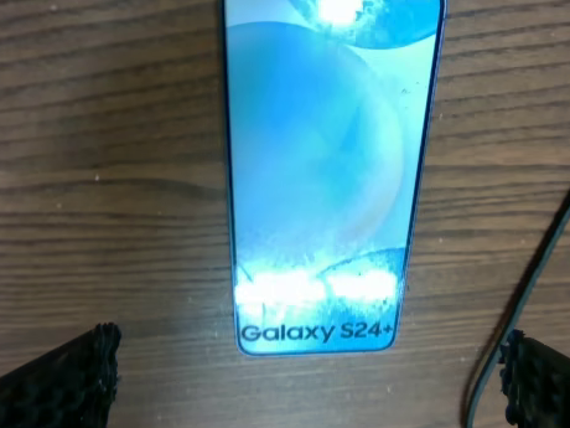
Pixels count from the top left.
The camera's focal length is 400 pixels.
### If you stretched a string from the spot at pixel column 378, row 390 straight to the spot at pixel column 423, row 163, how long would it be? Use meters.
Just about 0.130 m.

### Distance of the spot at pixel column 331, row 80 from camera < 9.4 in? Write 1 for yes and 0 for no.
1

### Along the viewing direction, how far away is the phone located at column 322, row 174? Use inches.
About 6.1 in.

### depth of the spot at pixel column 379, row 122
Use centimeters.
The depth is 14.6 cm.

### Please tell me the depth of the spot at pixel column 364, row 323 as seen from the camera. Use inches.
Maybe 7.2 in.

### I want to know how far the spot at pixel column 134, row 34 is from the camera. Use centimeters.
I'd say 14.0 cm.

